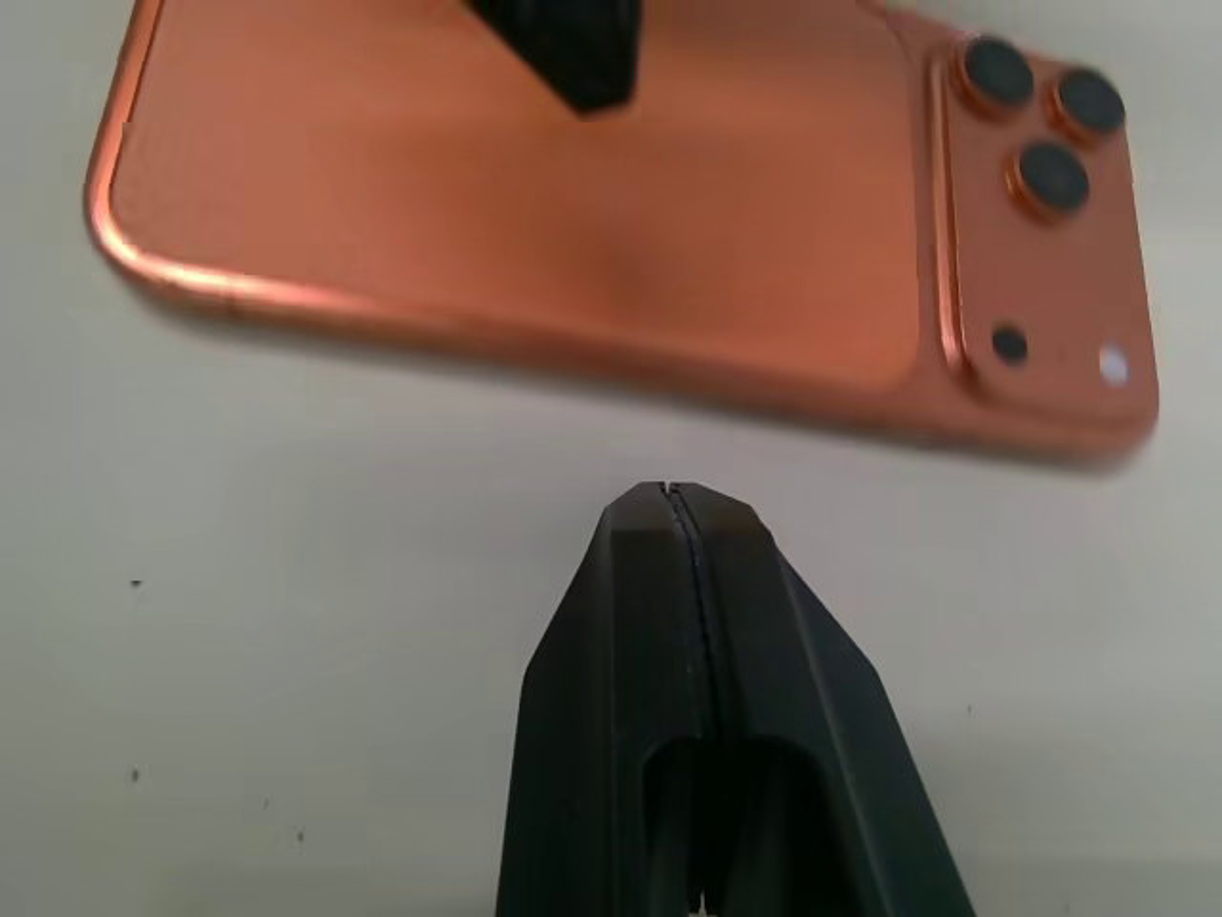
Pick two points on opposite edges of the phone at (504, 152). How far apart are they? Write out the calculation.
True span ≈ 17.5 cm
Edges: (115, 83), (1140, 265)
Apparent span = sqrt((1140 - 115)^2 + (265 - 83)^2) = 1041 px
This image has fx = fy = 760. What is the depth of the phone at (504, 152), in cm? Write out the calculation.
Distance from the camera = focal length * true span / apparent span = 760 * 17.5 / 1041 = 12.8 cm
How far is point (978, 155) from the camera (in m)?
0.138
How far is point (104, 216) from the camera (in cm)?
10.1
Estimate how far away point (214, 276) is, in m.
0.101
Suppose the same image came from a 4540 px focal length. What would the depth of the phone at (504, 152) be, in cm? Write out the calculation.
Distance from the camera = focal length * true span / apparent span = 4540 * 17.5 / 1041 = 76.3 cm
